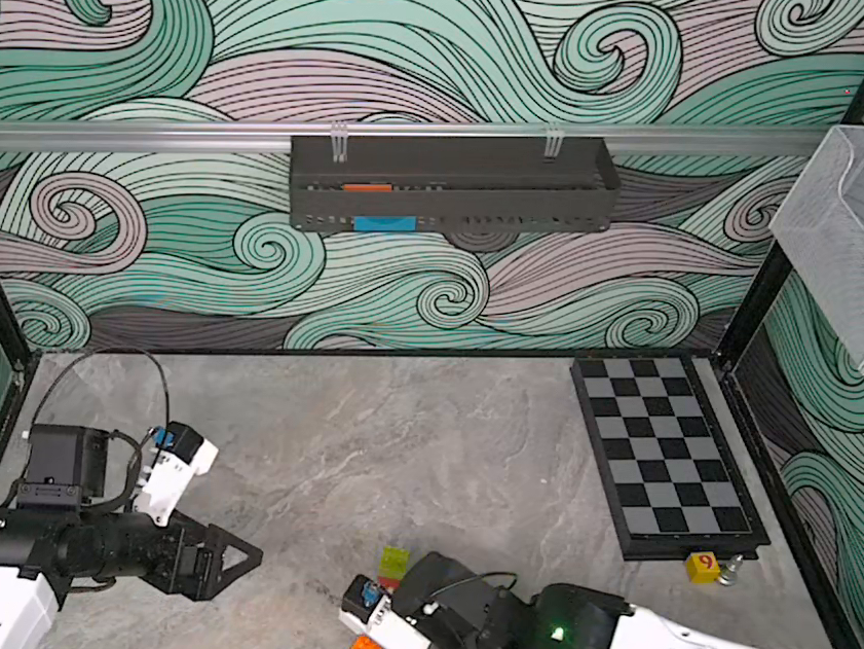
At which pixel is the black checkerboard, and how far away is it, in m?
(667, 452), 1.059 m
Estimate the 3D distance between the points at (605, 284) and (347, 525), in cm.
56.4
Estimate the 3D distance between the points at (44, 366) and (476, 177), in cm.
74.1
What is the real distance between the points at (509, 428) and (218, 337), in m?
0.493
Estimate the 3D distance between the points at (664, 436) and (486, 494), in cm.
26.8
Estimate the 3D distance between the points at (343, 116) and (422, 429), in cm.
45.9
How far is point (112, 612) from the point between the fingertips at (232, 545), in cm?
28.9
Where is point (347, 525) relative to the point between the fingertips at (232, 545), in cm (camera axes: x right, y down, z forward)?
11.9, 1.9, 27.0
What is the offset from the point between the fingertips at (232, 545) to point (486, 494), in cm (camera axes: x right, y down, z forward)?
31.6, -2.0, 30.5
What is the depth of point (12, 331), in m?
1.215
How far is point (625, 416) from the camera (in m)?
1.100
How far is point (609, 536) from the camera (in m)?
1.022
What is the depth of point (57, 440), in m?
0.601
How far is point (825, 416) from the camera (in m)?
1.043
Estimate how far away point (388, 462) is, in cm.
110.7
